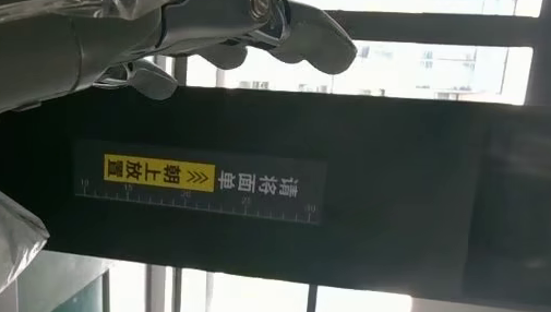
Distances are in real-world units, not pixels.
As the crow flies, pixel column 75, row 238 to pixel column 111, row 120 is 0.106m.
From the lens, pixel column 38, row 162 is about 0.374m away.
Measured in 3D, the distance from pixel column 324, row 228 to pixel column 434, row 156 is 0.093m.
The z-distance from the camera to pixel column 320, row 261 is 0.356m.
Pixel column 42, row 166 has a depth from the camera of 0.374m.
